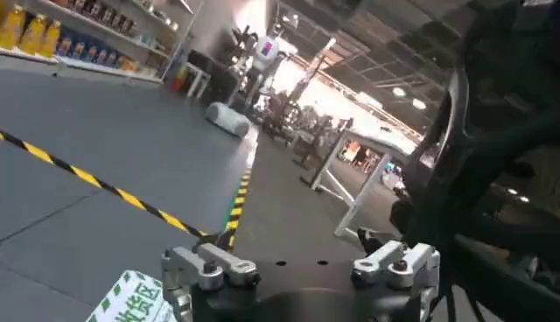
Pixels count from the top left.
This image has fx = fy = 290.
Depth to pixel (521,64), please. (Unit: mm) approximately 560 mm
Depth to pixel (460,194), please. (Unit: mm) approximately 608 mm
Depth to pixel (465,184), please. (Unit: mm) approximately 599 mm
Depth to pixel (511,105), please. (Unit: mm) approximately 569 mm
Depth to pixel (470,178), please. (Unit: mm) approximately 592 mm
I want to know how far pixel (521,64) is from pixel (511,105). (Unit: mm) approximately 81 mm
